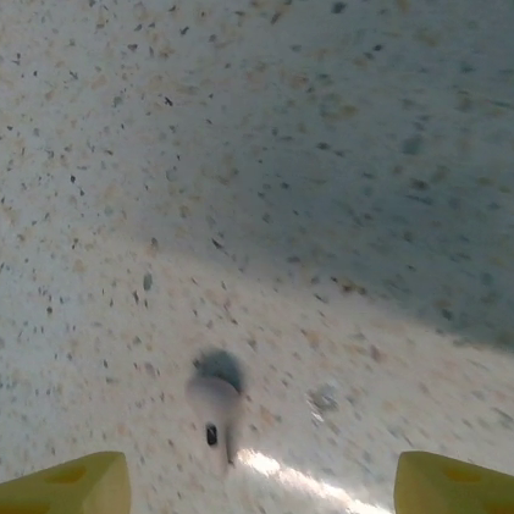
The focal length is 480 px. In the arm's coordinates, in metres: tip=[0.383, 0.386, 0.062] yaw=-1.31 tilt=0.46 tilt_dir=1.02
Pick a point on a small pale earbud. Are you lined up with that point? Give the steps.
Small pale earbud: pixel (217, 393)
Where the gripper would land: (314, 398)
Gap right in the picture ≈ -0.028 m
Gap up in the picture ≈ 0.000 m
Picture right, in the arm's axes = (cos(yaw), sin(yaw)) = (cos(-1.31), sin(-1.31)) = (0.258, -0.966)
Picture up, in the arm's axes = (-sin(yaw), cos(yaw)) = (0.966, 0.258)
Move = gap right × picture right + gap up × picture up = -0.028 × (0.258, -0.966) + 0.000 × (0.966, 0.258) = (-0.007, 0.027) m
Target = tip + move = (0.383, 0.386) + (-0.007, 0.027) = (0.376, 0.413) m
Distance to move = √((-0.007)² + 0.027²) = 0.028 m
Lined up (within 0.02 m)? 0.028 ≥ 0.02, so no
